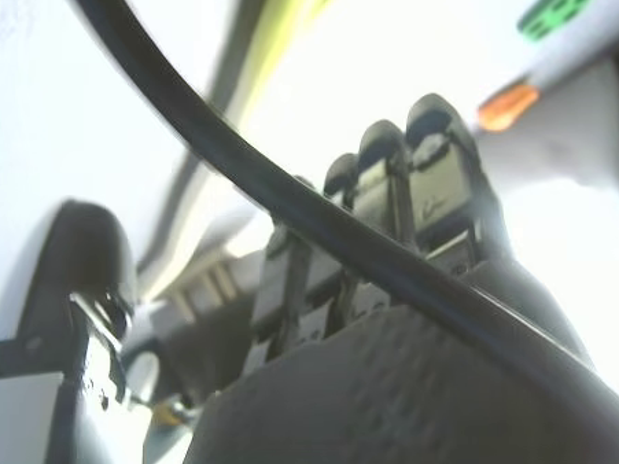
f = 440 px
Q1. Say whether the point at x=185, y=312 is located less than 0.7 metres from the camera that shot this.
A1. yes

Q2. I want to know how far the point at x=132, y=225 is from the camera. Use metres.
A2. Somewhere near 0.301 metres.

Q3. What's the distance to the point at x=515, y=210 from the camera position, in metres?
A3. Somewhere near 0.580 metres.

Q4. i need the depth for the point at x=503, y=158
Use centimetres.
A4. I'd say 57.4 centimetres.

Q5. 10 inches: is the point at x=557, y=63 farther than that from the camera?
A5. yes

